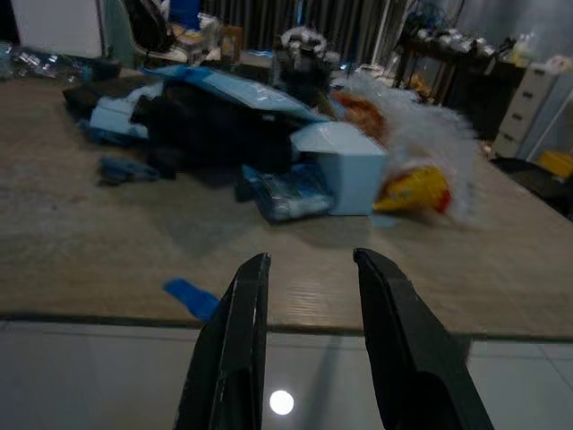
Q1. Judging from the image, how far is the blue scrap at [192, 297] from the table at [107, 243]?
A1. 8.9cm

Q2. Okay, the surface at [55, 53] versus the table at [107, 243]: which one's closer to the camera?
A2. The table at [107, 243]

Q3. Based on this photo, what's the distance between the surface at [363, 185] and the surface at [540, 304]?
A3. 17.7cm

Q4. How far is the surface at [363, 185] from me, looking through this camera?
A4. 35.4cm

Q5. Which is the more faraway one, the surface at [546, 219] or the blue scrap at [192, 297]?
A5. The surface at [546, 219]

